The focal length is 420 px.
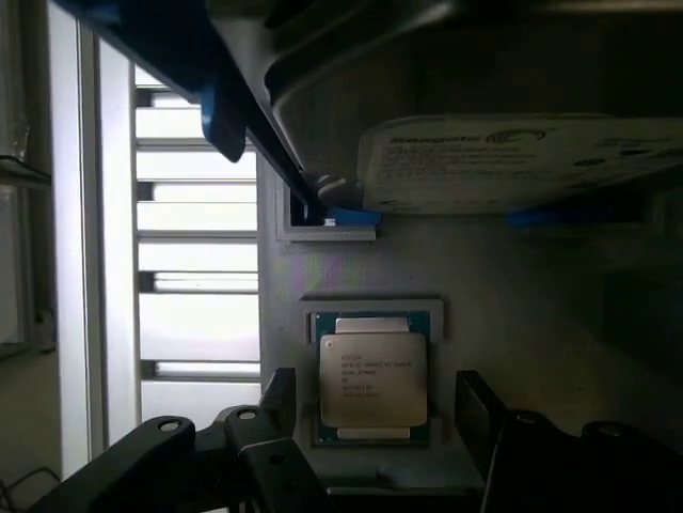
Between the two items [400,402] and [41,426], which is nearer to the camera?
[400,402]

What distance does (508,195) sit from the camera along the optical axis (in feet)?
0.379

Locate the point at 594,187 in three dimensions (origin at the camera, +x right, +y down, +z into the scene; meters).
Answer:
(0.065, -0.019, 0.106)

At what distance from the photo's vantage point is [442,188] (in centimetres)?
10.3

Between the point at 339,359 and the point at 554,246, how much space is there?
0.328 ft

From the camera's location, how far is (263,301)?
17.9cm

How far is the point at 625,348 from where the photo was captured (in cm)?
16.6

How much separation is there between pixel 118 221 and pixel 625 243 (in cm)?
21.7

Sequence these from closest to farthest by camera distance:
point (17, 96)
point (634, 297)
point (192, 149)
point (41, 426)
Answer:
1. point (634, 297)
2. point (192, 149)
3. point (17, 96)
4. point (41, 426)

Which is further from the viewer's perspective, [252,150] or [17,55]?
[17,55]

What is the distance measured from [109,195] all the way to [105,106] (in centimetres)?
3.9

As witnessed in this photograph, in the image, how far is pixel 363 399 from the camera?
0.164 metres

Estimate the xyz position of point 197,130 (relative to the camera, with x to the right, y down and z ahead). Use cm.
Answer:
(-6.2, -5.7, 18.3)

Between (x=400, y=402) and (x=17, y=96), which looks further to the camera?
(x=17, y=96)

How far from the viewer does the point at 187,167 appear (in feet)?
0.604

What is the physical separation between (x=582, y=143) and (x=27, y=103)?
1.188 m

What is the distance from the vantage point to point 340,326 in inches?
6.54

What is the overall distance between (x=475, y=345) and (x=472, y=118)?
14.1cm

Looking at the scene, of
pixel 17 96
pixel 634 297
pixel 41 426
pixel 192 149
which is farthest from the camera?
pixel 41 426

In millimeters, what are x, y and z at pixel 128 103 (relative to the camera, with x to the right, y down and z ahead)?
(-93, -69, 182)

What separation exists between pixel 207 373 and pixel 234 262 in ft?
0.171

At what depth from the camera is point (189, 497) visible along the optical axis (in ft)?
0.302

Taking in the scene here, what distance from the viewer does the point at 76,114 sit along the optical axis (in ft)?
0.594
